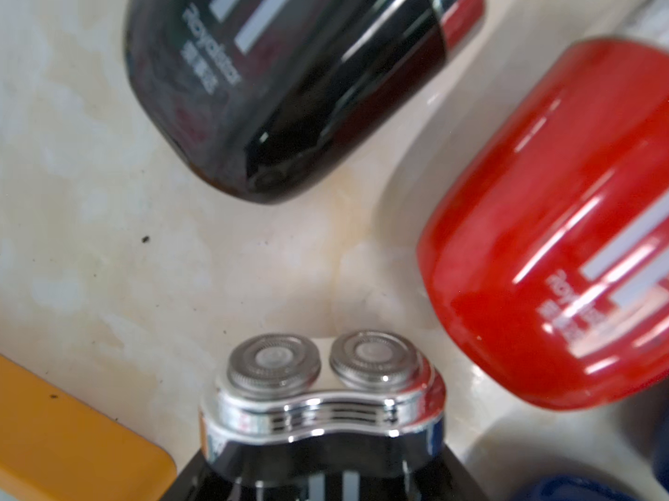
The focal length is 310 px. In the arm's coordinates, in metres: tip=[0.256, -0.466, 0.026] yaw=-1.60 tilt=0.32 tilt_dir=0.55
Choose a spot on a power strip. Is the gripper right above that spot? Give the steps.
Power strip: pixel (18, 474)
Going straight down, the gripper lands at: (327, 450)
Gap right in the image ~ -0.099 m
Gap up in the image ~ -0.011 m
Image right, in the arm's axes = (cos(yaw), sin(yaw)) = (cos(-1.60), sin(-1.60)) = (-0.029, -1.000)
Image up, in the arm's axes = (-sin(yaw), cos(yaw)) = (1.000, -0.029)
Move = gap right * image right + gap up * image up = -0.099 * (-0.029, -1.000) + (-0.011) * (1.000, -0.029) = (-0.008, 0.099) m
Goal = tip + move = (0.256, -0.466) + (-0.008, 0.099) = (0.248, -0.367) m
Length of the move = sqrt((-0.008)**2 + 0.099**2) = 0.099 m
Lined up (within 0.02 m)? 0.099 >= 0.02, so no
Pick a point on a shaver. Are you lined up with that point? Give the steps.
Shaver: pixel (323, 470)
Going straight down, the gripper lands at: (327, 450)
Gap right in the image ~ 0.004 m
Gap up in the image ~ 0.018 m, after correcting for the viewing angle (in raw pixels, the point is below the landing spot)
Image right, in the arm's axes = (cos(yaw), sin(yaw)) = (cos(-1.60), sin(-1.60)) = (-0.029, -1.000)
Image up, in the arm's axes = (-sin(yaw), cos(yaw)) = (1.000, -0.029)
Move = gap right * image right + gap up * image up = 0.004 * (-0.029, -1.000) + 0.018 * (1.000, -0.029) = (0.018, -0.005) m
Goal = tip + move = (0.256, -0.466) + (0.018, -0.005) = (0.274, -0.471) m
Length of the move = sqrt(0.018**2 + (-0.005)**2) = 0.019 m
Lined up (within 0.02 m)? 0.019 < 0.02, so yes
